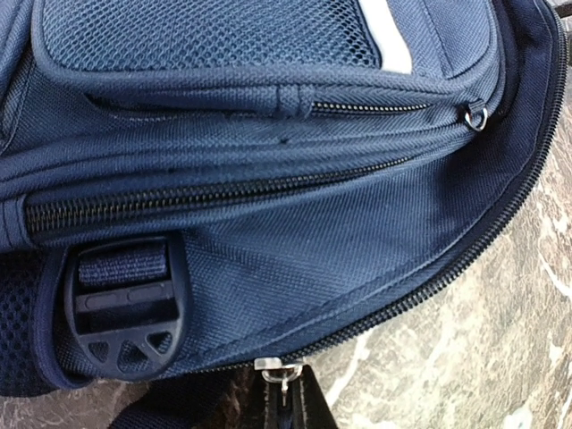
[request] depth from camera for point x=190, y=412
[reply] Approximately 3 in
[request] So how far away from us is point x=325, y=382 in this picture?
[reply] Approximately 4 in
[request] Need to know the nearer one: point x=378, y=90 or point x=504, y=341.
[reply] Point x=378, y=90
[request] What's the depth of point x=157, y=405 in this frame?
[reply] Approximately 3 in
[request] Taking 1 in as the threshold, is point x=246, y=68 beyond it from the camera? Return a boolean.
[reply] True
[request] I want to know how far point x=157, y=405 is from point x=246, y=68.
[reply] Approximately 4 in
